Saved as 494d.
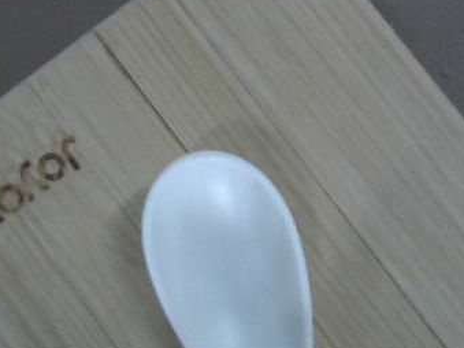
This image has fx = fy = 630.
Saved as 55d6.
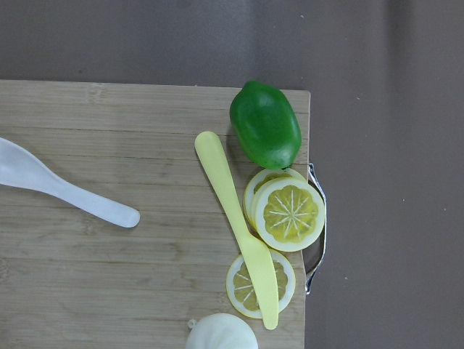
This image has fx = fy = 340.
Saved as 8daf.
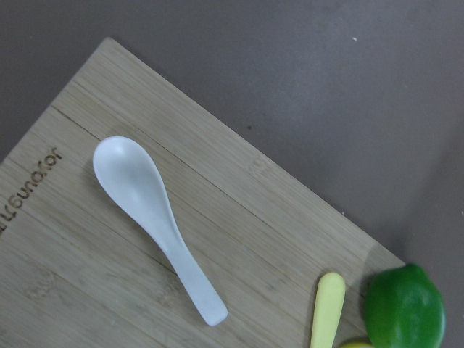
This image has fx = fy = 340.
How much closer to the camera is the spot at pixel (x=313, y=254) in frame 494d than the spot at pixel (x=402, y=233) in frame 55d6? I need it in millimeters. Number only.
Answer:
144
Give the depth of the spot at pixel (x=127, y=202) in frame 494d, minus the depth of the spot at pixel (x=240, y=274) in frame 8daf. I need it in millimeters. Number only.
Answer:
-79
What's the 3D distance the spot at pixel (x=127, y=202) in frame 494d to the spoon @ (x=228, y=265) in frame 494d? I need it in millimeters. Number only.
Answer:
35
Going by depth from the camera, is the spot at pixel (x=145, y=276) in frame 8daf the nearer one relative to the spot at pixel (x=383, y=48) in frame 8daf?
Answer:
yes
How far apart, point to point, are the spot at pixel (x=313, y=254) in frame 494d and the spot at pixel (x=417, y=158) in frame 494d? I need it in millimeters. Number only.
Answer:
37
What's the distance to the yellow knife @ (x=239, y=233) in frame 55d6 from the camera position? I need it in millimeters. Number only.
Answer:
281
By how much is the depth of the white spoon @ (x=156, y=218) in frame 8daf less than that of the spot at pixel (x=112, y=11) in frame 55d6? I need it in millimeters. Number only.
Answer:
80
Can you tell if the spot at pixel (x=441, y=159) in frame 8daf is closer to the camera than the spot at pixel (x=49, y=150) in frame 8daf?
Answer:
no
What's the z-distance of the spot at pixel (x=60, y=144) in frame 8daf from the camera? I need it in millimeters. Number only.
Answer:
230
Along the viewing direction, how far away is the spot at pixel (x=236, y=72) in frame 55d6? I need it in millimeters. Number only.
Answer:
309
